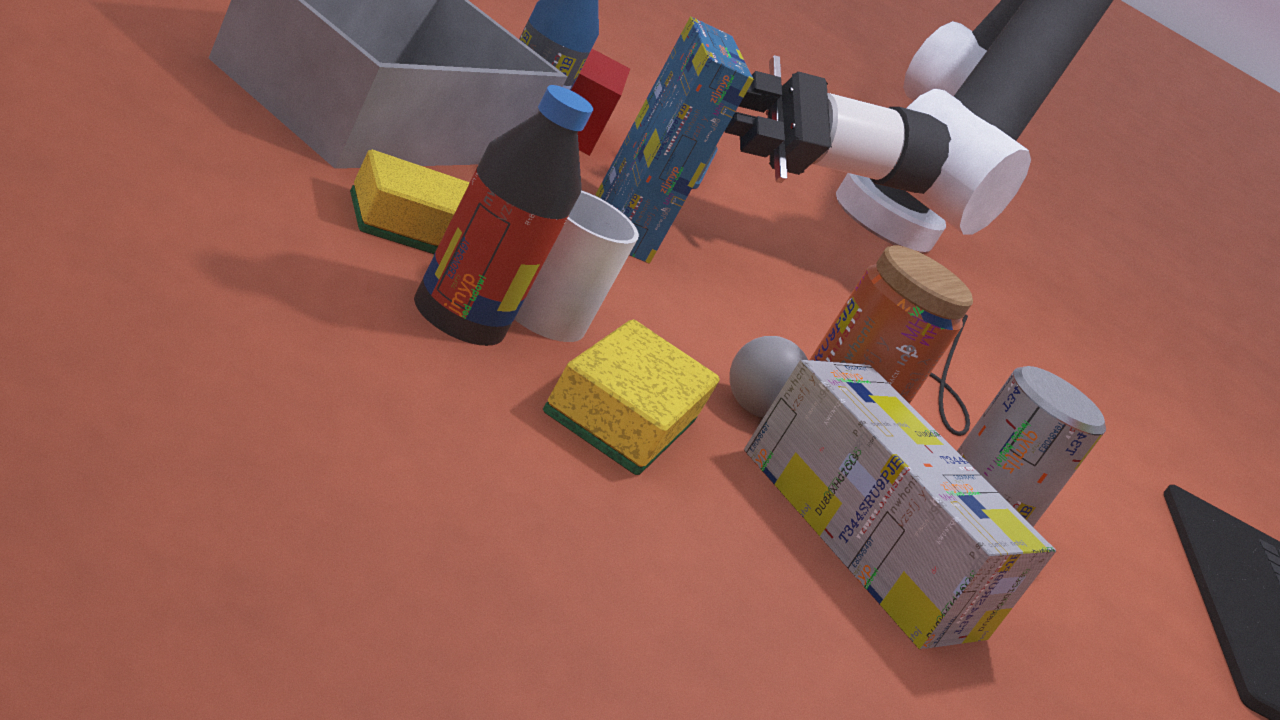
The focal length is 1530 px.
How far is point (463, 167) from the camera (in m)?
1.178
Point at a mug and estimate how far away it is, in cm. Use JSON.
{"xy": [578, 270], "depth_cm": 98.1}
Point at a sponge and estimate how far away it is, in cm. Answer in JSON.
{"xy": [631, 395], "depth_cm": 90.7}
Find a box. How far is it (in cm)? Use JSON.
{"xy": [897, 504], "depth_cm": 91.4}
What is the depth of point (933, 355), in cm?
103.8
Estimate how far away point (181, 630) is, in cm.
62.4
